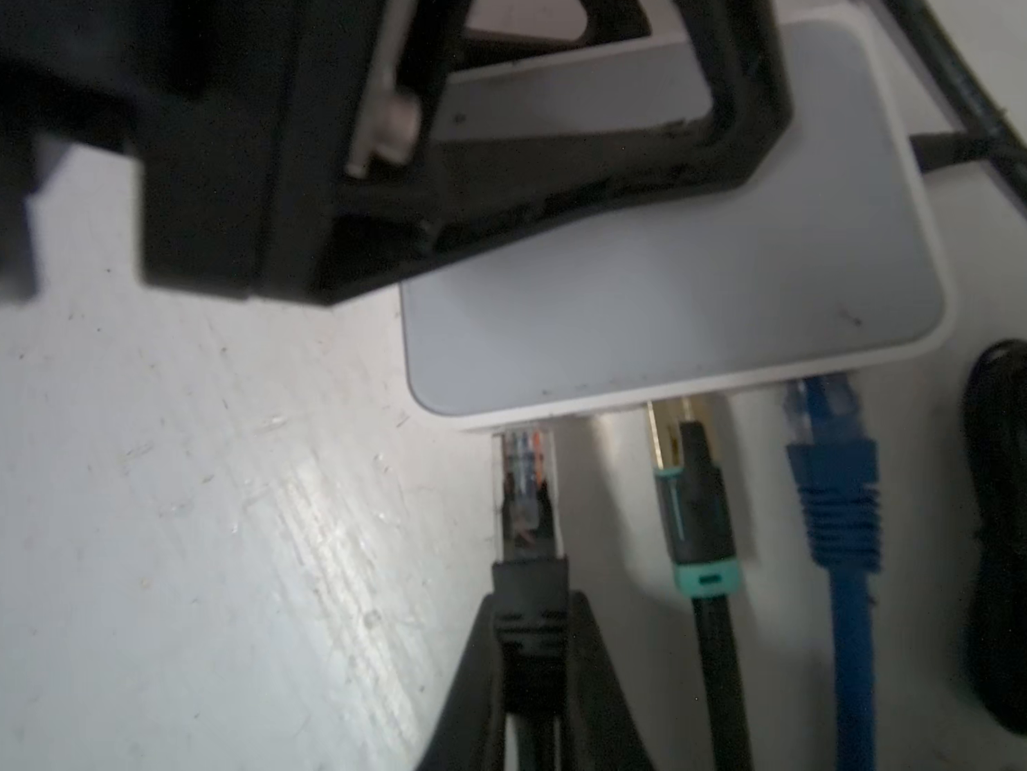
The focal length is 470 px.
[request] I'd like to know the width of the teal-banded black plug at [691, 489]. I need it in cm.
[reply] About 1.2 cm.
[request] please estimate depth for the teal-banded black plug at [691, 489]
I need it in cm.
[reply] It's about 8.4 cm away.
